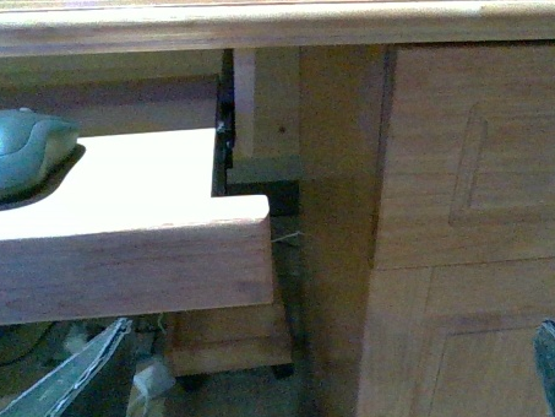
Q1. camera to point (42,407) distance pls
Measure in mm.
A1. ~73 millimeters.

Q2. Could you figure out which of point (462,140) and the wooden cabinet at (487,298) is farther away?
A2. The wooden cabinet at (487,298).

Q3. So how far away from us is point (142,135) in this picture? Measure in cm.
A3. ~33.5 centimeters.

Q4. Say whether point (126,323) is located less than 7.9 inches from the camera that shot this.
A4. Yes.

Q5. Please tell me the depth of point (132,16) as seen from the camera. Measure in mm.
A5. ~297 millimeters.

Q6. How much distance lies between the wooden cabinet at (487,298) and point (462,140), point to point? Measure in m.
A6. ~0.179 meters.

